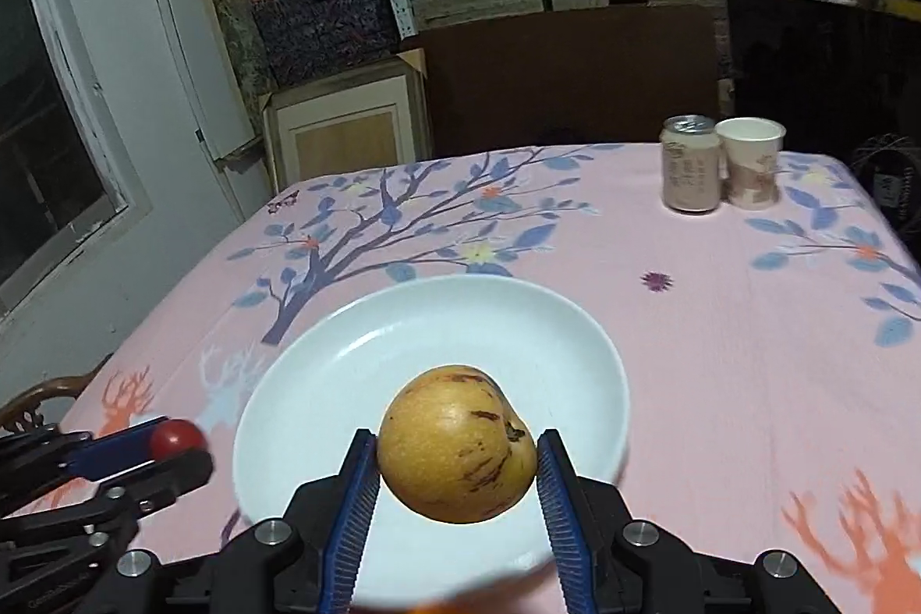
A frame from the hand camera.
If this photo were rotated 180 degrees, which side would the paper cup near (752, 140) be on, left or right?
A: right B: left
B
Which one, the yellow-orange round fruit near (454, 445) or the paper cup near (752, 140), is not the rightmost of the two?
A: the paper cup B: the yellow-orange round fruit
B
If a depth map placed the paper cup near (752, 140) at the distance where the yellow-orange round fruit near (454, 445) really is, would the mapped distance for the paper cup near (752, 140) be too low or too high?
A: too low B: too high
A
